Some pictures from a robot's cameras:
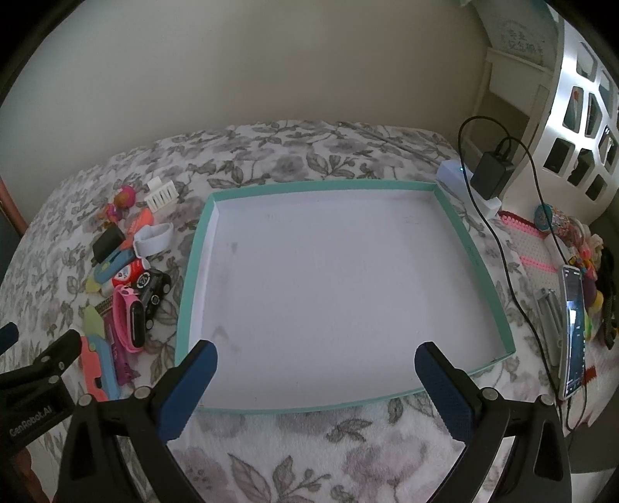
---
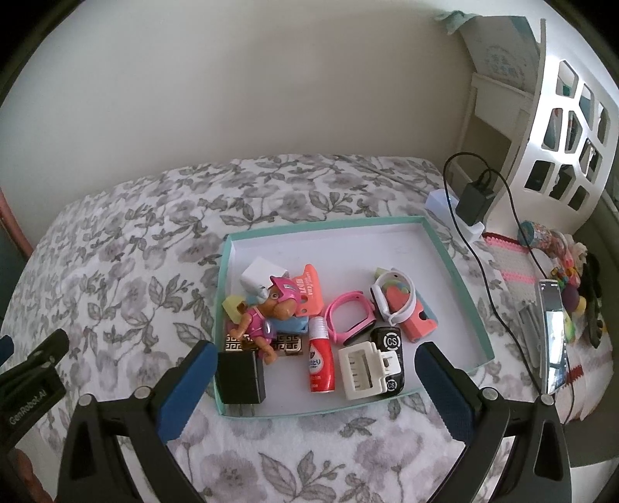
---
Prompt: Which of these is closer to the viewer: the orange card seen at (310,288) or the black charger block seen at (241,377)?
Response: It's the black charger block.

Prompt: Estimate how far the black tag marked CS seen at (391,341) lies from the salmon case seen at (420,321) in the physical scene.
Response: ~4.6 centimetres

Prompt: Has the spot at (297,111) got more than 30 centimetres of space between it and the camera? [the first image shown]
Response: Yep

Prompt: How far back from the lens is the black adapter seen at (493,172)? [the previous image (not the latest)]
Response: Roughly 23.4 centimetres.

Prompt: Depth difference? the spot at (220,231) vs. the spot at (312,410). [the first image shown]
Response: It's 11.6 centimetres deeper.

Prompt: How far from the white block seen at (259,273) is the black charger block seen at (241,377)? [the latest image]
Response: approx 12.2 centimetres

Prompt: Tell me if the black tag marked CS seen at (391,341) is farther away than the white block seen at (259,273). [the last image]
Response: Nope

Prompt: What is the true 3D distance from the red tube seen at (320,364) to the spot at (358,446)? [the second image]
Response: It comes to 9.4 centimetres.

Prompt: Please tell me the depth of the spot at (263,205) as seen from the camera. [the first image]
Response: Close to 27.9 centimetres.

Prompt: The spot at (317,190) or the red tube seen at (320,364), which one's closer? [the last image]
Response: The red tube seen at (320,364) is closer to the camera.

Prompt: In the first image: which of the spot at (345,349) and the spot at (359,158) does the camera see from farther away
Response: Farther: the spot at (359,158)

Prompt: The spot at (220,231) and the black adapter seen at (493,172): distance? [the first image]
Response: approx 36.6 centimetres

